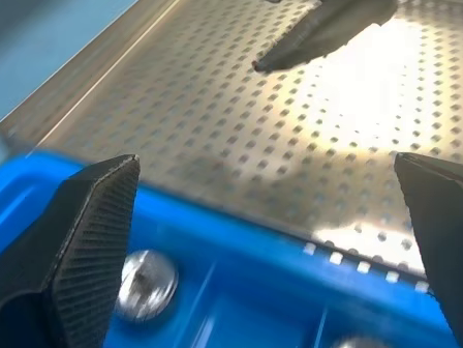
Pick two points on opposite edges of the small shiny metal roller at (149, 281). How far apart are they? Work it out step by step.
True span ≈ 3.4 cm
Opposite edges: (141, 321), (155, 252)
Span in the image = √((155 - 141)² + (321 - 252)²) = 70 px
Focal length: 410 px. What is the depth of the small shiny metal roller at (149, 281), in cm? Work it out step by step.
Distance = focal length × true span / span in the image = 410 × 3.4 / 70 = 19.9 cm
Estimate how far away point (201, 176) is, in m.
0.293
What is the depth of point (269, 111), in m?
0.339
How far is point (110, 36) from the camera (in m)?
0.373
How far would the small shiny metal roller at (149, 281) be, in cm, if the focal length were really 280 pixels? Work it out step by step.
Distance = focal length × true span / span in the image = 280 × 3.4 / 70 = 13.6 cm
